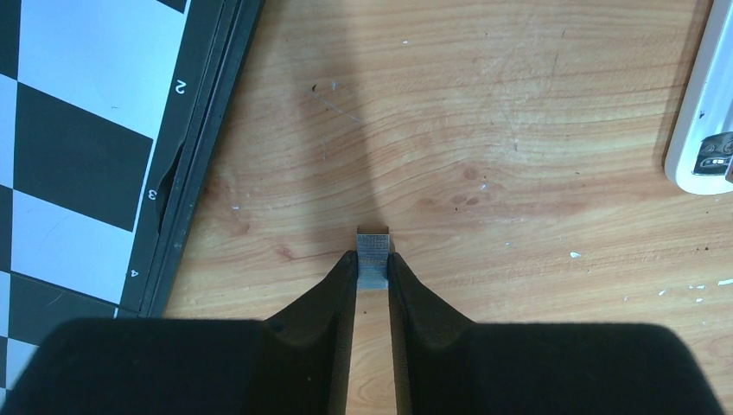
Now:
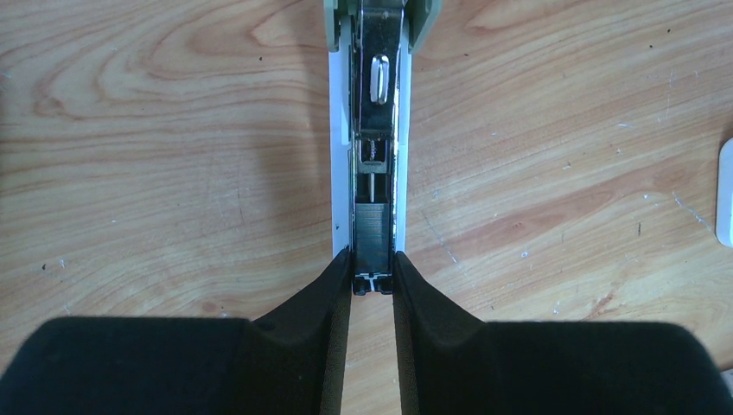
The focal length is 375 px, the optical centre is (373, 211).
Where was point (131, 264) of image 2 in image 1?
[406, 103]
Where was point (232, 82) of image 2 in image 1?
out of view
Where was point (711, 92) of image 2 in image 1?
out of view
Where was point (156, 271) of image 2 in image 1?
[430, 118]
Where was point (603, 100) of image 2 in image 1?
out of view
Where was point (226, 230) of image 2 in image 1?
[529, 80]
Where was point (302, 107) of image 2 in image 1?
out of view
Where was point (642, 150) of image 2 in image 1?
out of view
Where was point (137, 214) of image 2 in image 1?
[434, 38]
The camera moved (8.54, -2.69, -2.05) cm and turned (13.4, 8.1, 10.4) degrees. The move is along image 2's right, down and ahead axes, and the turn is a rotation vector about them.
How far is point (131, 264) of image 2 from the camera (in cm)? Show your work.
Same point in image 1: (406, 103)
Lens distortion: small
With the camera's turn undone = (406, 103) rotated by (-13.4, -8.1, -10.4) degrees = (341, 194)
Shift in x = 341 - 131 = 210 px
Pixels from centre = 341 - 373 = -32 px
Depth = (focal length · move right - pixels from centre · move ahead) / shift = (375 · 8.54 - (-32) · (-2.05)) / 210 = (3202.5 - 65.6) / 210 = 3136.9 / 210 = 14.9 cm
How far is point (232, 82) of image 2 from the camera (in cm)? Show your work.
Same point in image 1: out of view, so can't triangulate
Depth by eye ≈ 13.7 cm
